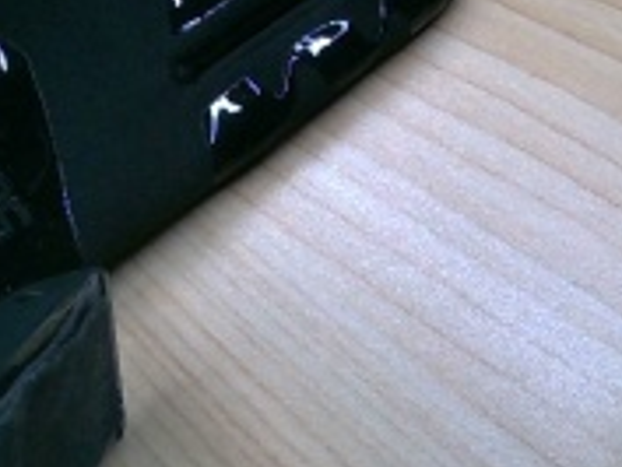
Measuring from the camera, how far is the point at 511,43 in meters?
0.132

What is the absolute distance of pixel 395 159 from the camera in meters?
0.122

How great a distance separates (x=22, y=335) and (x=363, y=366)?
48mm

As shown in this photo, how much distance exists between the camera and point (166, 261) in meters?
0.115

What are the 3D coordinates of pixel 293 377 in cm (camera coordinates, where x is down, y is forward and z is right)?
(2.0, 10.5, -0.2)

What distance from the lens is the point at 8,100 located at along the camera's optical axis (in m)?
0.114

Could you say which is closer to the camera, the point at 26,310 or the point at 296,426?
the point at 26,310

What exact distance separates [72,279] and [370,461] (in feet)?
0.145

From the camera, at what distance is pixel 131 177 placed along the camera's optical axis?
0.369ft

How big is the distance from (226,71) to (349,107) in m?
0.021

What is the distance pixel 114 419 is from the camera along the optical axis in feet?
0.327

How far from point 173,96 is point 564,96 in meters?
0.064

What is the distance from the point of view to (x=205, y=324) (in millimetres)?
110

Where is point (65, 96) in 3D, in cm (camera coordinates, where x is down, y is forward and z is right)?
(-2.0, 11.4, -3.6)

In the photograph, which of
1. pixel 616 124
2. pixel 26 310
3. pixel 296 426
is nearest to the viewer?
pixel 26 310

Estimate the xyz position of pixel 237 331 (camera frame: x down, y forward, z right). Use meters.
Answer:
(0.014, 0.109, -0.010)

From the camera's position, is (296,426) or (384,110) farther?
(384,110)

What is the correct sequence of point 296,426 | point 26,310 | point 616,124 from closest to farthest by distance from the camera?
1. point 26,310
2. point 296,426
3. point 616,124

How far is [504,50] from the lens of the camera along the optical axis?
0.132 meters

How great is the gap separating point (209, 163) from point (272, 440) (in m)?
0.042

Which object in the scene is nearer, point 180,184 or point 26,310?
point 26,310

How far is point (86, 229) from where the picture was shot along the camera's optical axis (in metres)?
0.109

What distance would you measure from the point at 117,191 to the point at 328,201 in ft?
0.102
